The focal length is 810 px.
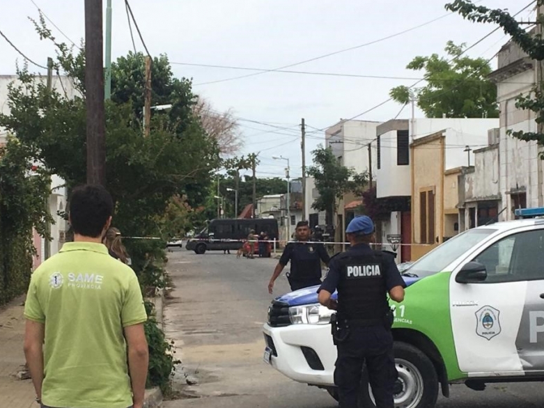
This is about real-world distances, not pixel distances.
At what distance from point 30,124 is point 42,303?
21.3 ft

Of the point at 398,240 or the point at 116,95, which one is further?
the point at 398,240

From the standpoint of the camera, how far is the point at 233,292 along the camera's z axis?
22840 millimetres

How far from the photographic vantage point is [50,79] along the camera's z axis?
1931 centimetres

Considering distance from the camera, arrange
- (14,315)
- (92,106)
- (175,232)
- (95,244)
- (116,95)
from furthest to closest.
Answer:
(116,95) → (14,315) → (175,232) → (92,106) → (95,244)

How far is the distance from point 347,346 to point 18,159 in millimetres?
6028

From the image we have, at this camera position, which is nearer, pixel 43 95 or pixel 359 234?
pixel 359 234

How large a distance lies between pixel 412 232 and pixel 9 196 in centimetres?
2428

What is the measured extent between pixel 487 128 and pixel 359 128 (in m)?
17.8

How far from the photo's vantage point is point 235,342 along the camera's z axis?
528 inches

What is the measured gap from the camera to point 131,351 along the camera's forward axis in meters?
3.67

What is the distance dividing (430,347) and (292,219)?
6941 cm

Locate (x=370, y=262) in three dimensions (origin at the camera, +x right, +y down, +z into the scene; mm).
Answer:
(748, 440, 6124)

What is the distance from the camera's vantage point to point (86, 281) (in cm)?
360

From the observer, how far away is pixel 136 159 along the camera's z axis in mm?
9681

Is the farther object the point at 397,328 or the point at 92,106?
the point at 92,106

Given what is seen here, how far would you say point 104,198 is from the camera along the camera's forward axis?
3.73 meters

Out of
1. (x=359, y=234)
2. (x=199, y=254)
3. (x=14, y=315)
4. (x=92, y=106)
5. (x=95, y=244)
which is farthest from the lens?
(x=199, y=254)

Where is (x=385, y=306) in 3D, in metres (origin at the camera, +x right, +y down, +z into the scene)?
(0.86, 0.78, 6.14)

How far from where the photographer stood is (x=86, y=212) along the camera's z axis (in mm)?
3706

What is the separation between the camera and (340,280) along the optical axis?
6.14m

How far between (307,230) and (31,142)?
3.76 metres

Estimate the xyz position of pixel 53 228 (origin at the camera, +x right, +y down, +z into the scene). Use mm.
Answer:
(-7965, 878, 29548)
